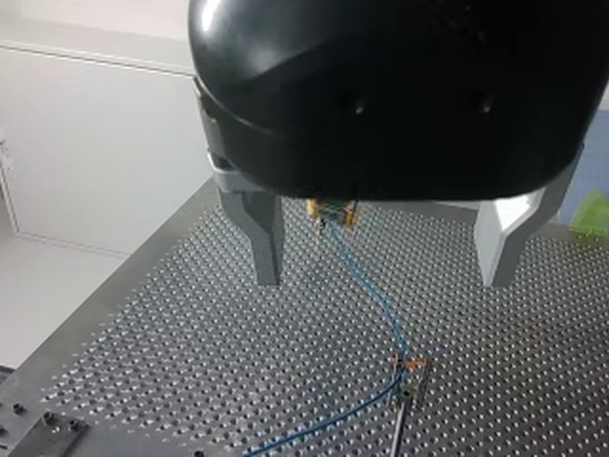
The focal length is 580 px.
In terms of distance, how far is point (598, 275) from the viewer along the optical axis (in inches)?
36.61

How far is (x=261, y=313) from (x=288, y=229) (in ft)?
0.758

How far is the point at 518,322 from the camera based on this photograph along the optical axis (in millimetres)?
815

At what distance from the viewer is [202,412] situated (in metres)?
0.656

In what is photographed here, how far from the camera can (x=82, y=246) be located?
211.8 centimetres

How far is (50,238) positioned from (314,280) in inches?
61.61

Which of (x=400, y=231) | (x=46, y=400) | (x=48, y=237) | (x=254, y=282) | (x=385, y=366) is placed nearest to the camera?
(x=46, y=400)

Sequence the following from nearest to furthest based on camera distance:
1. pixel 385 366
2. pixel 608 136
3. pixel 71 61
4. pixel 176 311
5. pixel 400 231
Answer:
pixel 385 366, pixel 176 311, pixel 400 231, pixel 608 136, pixel 71 61

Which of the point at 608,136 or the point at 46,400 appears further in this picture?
the point at 608,136

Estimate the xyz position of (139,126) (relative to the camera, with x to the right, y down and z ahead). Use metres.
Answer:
(-0.490, -0.303, 1.777)

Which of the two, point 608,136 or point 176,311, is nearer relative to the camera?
point 176,311

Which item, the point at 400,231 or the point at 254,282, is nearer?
the point at 254,282

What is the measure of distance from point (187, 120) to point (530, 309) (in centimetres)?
118.6

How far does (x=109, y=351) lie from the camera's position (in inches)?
28.92

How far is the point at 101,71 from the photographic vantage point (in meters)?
1.717

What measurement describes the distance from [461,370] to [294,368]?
8.48 inches

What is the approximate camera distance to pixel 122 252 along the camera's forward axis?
207.4cm

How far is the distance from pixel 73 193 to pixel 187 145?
50.0 cm

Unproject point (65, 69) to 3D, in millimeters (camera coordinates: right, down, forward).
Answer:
(-692, -461, 1750)

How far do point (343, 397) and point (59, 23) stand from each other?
68.53 inches

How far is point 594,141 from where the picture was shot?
51.93 inches

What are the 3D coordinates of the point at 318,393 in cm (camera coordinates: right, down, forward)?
(1.7, 19.7, 68.7)

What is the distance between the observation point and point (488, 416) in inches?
26.23
